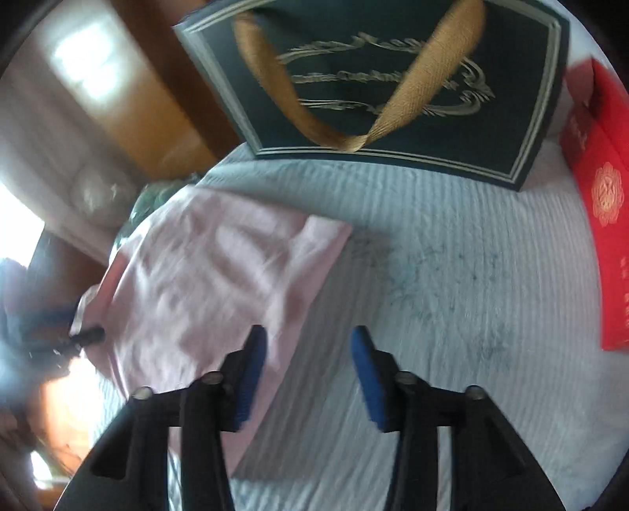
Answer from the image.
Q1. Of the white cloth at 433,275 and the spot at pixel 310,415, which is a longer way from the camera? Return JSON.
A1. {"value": "white cloth at 433,275"}

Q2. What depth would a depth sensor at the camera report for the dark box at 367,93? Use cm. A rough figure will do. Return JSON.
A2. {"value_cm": 15}

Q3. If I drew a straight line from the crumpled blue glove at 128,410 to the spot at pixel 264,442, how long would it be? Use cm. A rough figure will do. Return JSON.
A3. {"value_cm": null}

